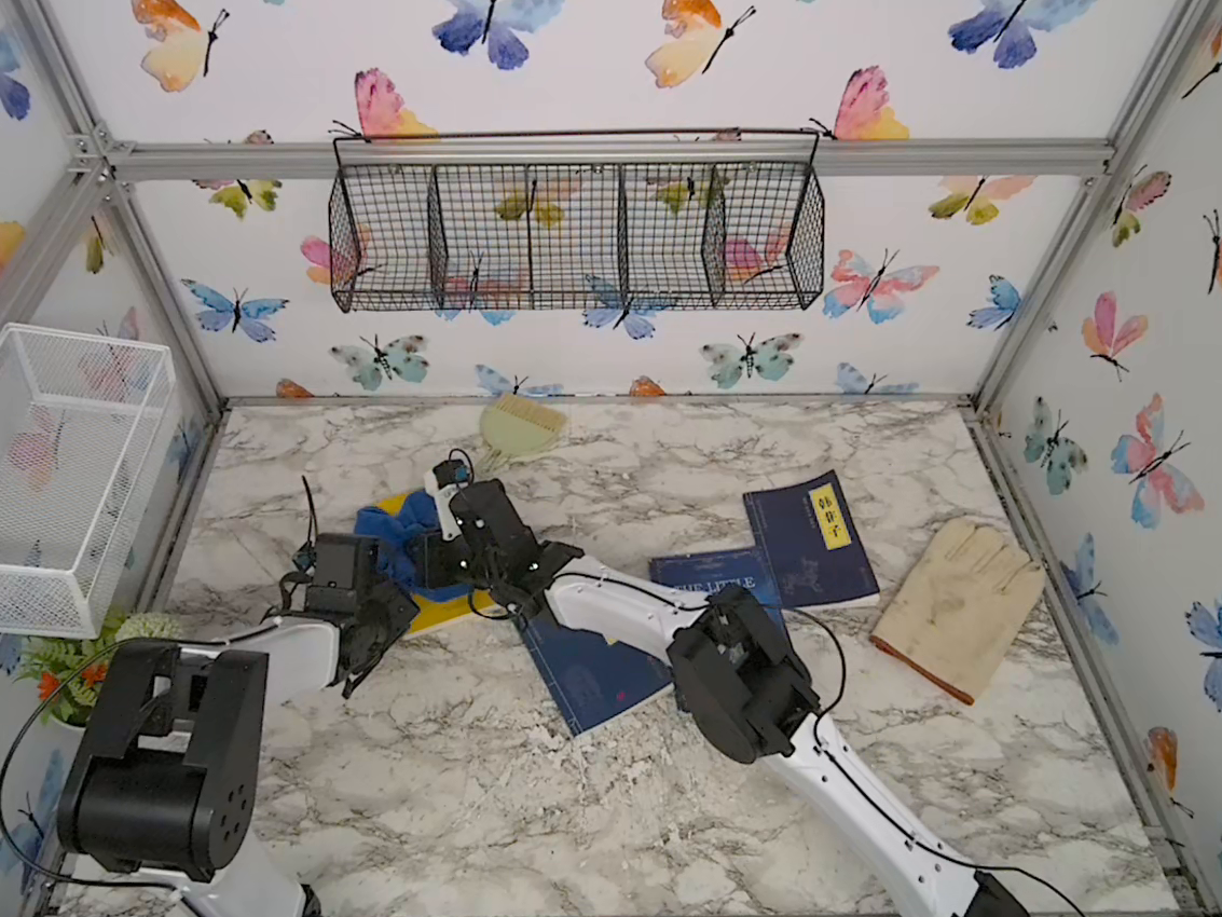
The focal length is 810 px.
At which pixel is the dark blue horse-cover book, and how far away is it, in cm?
(805, 533), 106.9 cm
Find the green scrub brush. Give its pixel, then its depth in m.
(513, 427), 1.203 m
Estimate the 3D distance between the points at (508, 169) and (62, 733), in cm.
75.8
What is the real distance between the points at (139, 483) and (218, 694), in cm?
30.7
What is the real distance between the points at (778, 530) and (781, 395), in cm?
28.1
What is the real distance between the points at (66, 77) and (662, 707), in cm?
94.7
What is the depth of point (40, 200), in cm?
88.8
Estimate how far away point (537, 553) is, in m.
0.869
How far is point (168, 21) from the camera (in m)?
0.854
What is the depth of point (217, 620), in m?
1.004
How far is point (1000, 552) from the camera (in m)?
1.050
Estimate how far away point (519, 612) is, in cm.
82.7
